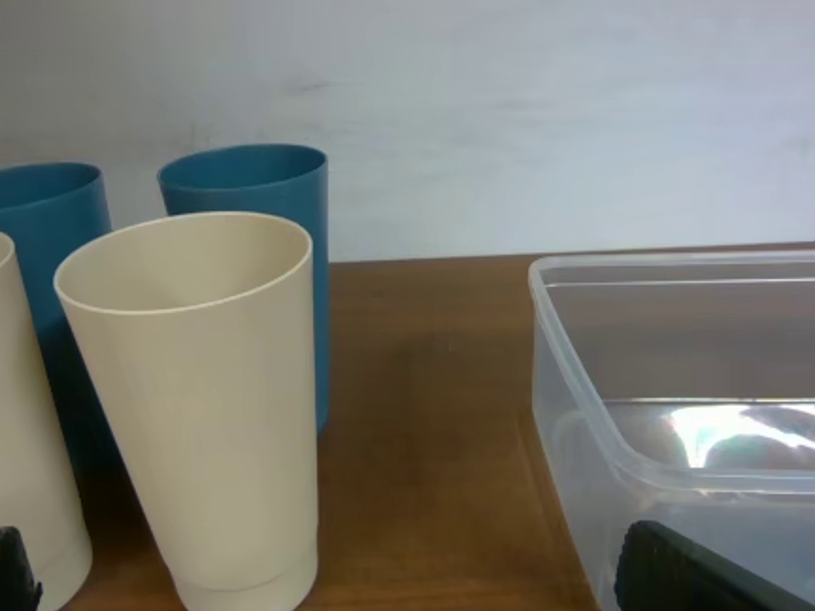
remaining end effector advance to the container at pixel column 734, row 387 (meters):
0.259
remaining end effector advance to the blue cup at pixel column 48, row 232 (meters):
0.212
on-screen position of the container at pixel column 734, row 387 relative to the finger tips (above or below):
above
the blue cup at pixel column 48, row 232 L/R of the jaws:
left
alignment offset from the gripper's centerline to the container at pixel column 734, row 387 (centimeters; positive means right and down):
[25.3, 12.2]
